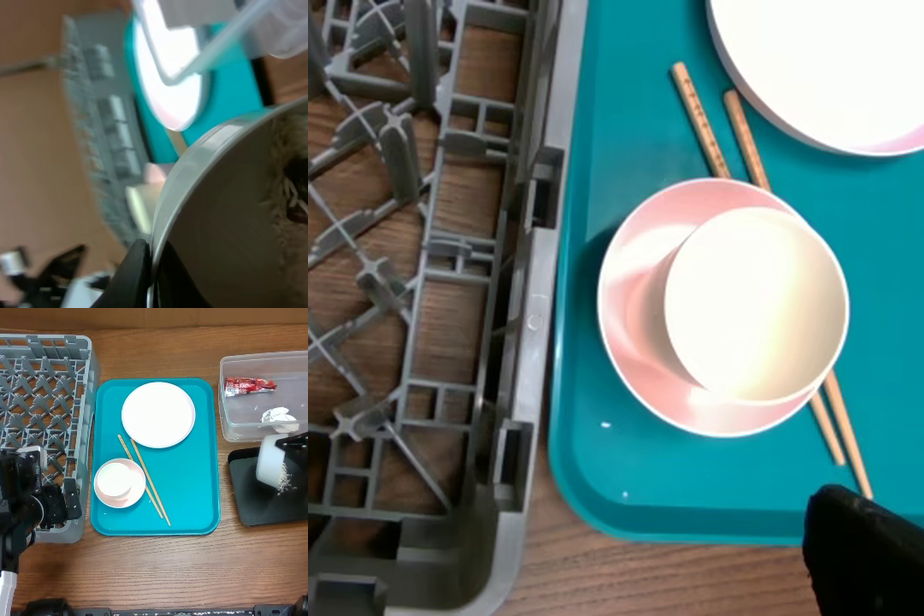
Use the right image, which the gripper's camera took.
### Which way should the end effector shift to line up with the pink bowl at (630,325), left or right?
Relative to my fingers, the pink bowl at (630,325) is on my right.

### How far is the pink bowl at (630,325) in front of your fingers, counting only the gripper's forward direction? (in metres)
Looking down the gripper's axis, the fingertips are behind the pink bowl at (630,325) by 0.148 metres.

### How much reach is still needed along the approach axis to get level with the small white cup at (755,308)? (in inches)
Along the gripper's pointing direction, the small white cup at (755,308) lies ahead of the fingertips by 5.1 inches.

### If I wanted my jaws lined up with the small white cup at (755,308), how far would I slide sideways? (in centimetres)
Measured sideways from the fingers, the position of the small white cup at (755,308) is 8.6 centimetres to the right.

